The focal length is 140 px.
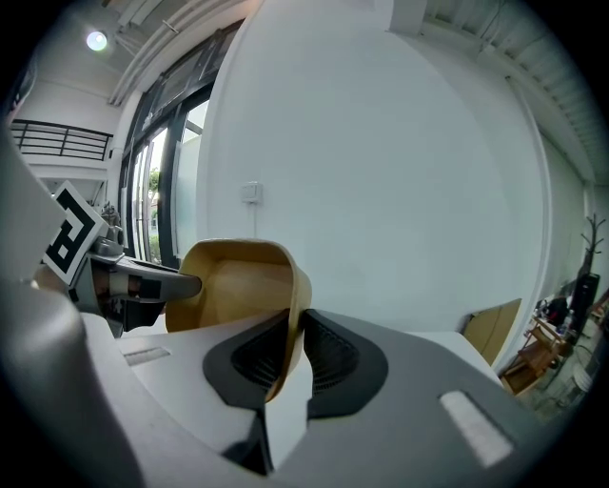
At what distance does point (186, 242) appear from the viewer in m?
1.22

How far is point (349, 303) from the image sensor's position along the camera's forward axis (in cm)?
53.3

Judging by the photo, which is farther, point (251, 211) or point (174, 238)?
point (174, 238)

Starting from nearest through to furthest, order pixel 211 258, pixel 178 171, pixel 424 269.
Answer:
1. pixel 211 258
2. pixel 424 269
3. pixel 178 171

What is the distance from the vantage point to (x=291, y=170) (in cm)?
53.5

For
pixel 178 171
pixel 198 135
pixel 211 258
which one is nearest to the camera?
pixel 211 258

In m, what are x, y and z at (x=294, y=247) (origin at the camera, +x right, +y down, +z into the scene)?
(-0.035, 0.025, 0.570)

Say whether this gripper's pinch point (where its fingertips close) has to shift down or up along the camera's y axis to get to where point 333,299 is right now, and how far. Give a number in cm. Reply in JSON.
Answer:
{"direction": "down", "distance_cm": 18.4}

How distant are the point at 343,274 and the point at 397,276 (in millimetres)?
210

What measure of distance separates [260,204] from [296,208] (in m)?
0.16

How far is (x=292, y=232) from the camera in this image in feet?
1.85

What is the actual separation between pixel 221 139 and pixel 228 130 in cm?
6.3

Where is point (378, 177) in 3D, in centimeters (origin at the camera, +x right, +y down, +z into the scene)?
(27.1, -22.9, 46.3)

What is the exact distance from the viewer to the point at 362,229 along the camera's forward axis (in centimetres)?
49.8

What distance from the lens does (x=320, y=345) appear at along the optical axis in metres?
0.08

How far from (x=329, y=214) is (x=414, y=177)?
1.160ft

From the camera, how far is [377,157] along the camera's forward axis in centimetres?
45.3

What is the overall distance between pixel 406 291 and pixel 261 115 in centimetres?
98.4

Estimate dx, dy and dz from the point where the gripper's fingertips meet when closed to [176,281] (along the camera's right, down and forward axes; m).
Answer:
(-0.146, -0.004, 0.031)

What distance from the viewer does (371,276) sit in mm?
505

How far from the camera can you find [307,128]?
1.627 feet

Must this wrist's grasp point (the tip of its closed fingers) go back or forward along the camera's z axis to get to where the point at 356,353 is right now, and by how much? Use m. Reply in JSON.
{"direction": "back", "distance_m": 0.053}

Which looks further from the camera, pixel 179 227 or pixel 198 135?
pixel 179 227

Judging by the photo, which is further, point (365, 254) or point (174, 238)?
point (174, 238)

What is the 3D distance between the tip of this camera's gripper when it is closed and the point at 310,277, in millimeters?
468

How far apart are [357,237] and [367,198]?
5.78 inches

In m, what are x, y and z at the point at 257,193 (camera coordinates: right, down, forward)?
(-0.191, -0.196, 0.569)
